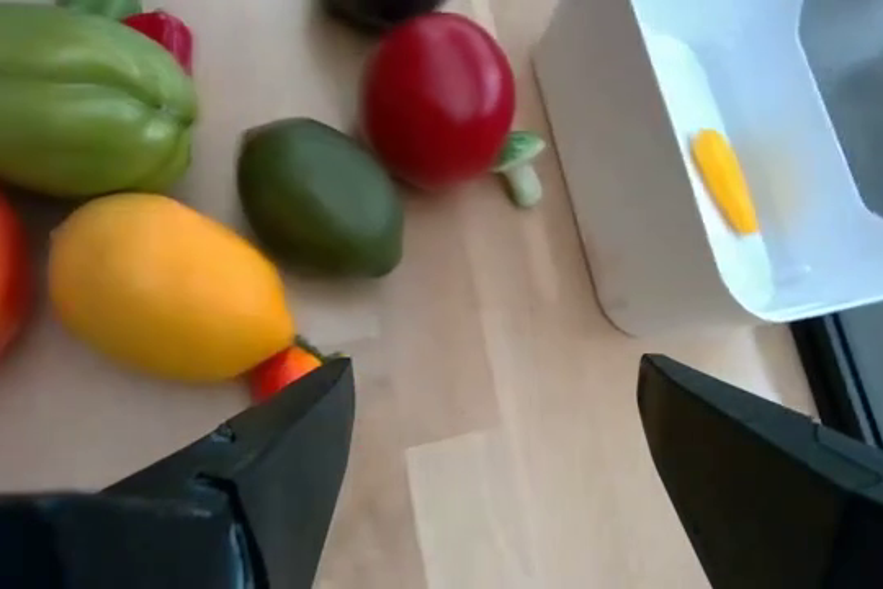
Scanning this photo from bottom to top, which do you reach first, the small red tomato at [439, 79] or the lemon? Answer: the lemon
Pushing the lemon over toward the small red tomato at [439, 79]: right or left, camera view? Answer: right
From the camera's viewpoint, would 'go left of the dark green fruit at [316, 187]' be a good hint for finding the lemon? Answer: yes
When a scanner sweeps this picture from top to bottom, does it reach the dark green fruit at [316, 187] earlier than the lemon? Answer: yes
